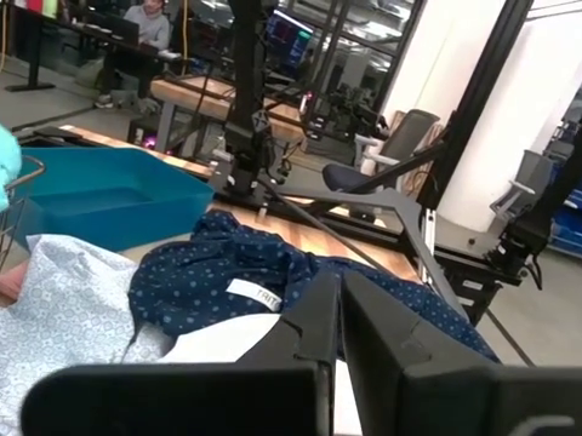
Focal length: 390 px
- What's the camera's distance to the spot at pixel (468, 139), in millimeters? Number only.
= 737
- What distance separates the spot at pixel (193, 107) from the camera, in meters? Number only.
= 2.003
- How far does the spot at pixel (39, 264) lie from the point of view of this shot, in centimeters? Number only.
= 36.1
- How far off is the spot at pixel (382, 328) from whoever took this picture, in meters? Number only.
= 0.070
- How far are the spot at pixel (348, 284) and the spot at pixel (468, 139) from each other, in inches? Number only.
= 29.1
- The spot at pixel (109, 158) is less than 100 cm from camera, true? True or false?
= true
